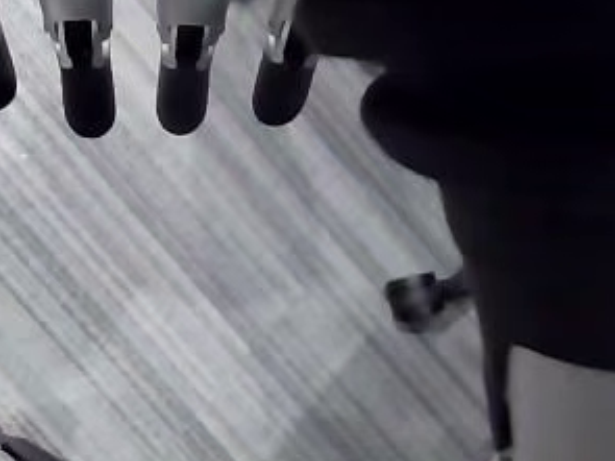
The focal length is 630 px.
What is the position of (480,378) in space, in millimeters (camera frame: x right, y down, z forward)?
(201, 176, 797)

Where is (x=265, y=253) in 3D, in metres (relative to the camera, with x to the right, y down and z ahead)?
(-0.047, 0.025, 0.682)

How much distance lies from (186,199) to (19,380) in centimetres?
23.9

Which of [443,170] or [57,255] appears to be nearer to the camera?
[443,170]

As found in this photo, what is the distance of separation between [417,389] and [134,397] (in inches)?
13.02

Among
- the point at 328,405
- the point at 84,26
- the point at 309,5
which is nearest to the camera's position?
the point at 309,5

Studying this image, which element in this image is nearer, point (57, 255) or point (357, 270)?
point (57, 255)

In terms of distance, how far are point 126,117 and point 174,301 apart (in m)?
0.196

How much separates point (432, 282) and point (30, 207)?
462mm

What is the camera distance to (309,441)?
66.5 cm

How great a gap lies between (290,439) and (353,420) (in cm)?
7.8

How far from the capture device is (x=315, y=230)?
0.721m

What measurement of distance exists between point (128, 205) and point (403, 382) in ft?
1.209

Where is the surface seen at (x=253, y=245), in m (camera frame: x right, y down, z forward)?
(-0.060, 0.016, 0.676)

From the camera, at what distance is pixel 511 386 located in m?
0.069

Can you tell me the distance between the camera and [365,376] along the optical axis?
71.5 centimetres

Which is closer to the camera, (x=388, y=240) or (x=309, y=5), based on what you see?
(x=309, y=5)

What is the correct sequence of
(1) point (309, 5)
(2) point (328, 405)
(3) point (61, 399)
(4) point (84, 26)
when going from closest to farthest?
(1) point (309, 5) < (4) point (84, 26) < (3) point (61, 399) < (2) point (328, 405)

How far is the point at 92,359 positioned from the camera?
56.6 cm

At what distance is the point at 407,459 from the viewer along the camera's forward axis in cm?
72.1

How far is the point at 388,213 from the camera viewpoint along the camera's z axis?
781 mm

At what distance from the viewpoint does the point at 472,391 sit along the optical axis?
0.787 meters

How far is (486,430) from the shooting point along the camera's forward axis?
0.785 m
